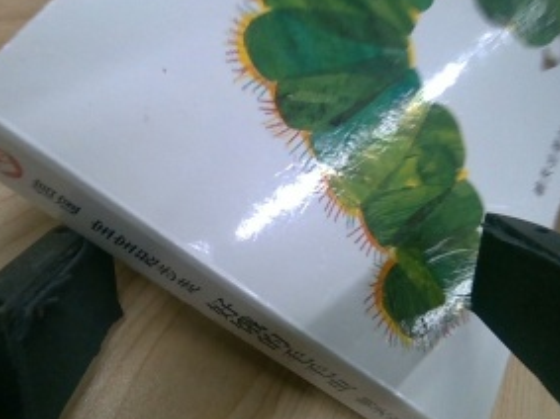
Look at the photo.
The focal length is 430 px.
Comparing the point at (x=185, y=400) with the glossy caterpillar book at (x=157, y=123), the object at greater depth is the point at (x=185, y=400).
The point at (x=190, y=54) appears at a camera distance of 8.0 centimeters.
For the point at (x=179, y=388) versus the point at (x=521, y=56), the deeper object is the point at (x=521, y=56).
